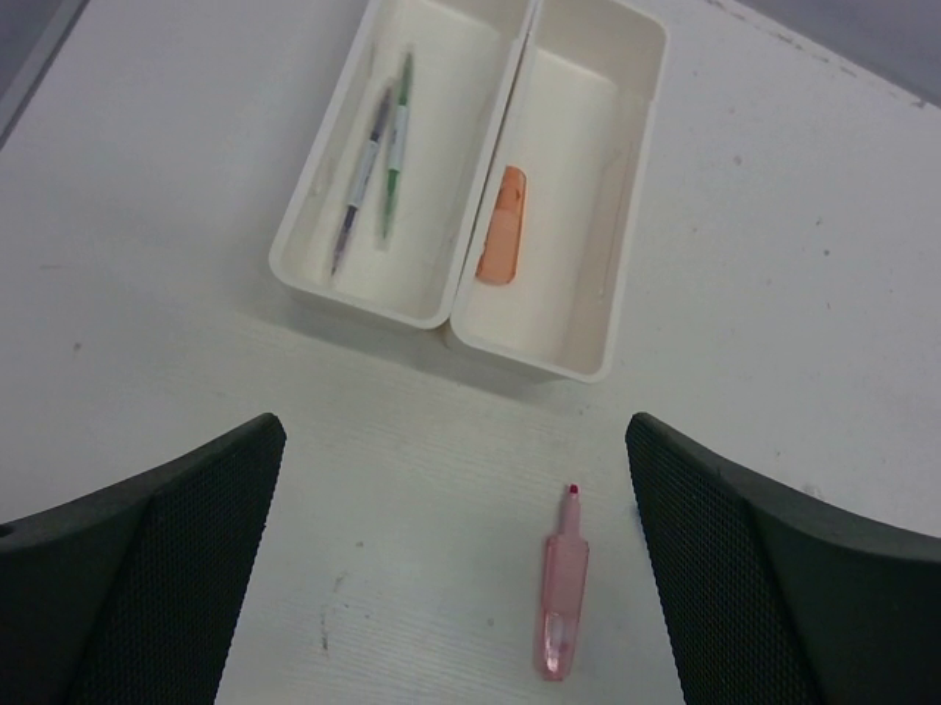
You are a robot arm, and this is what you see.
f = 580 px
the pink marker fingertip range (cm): 24.1
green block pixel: No green block in view.
